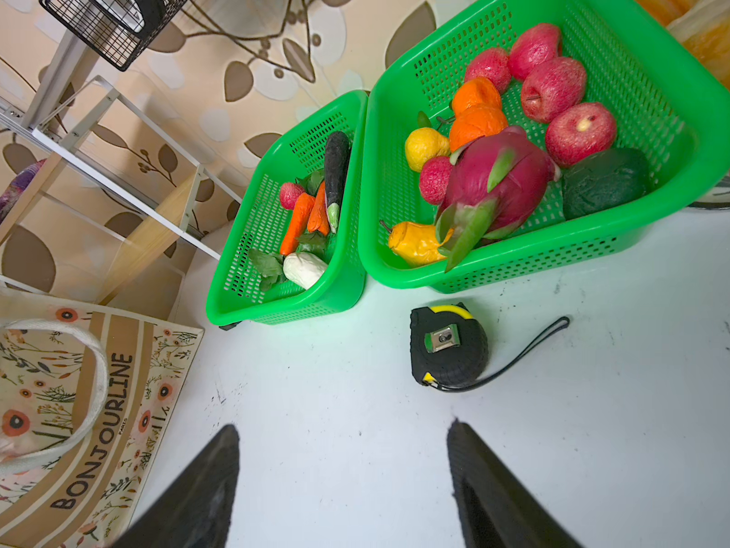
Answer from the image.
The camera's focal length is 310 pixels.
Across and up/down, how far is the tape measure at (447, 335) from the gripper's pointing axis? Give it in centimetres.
To center the tape measure at (447, 335) on the tool axis, the gripper moves 9.7 cm right and 9.2 cm down.

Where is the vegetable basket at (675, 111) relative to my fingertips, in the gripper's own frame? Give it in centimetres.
The gripper should go 22.4 cm right, 8.3 cm up and 16.2 cm forward.

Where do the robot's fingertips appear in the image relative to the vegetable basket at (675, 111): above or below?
In the image, the robot's fingertips are below the vegetable basket at (675, 111).

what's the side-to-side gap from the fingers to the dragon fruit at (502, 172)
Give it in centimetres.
12.6 cm right.

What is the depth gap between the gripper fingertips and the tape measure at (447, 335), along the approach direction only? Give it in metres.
Roughly 0.162 m ahead of the tips.

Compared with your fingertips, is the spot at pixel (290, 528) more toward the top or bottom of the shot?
The spot at pixel (290, 528) is closer to the bottom edge than the fingertips.

